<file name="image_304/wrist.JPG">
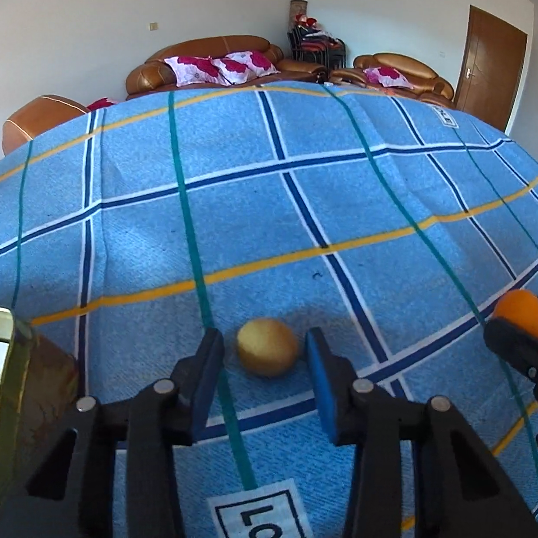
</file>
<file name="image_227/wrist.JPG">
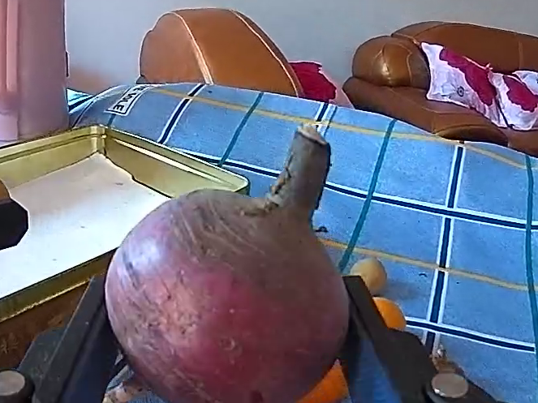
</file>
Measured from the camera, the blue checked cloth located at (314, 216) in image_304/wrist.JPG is 0.175 m away.
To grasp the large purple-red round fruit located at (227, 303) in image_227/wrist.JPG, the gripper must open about 0.044 m.
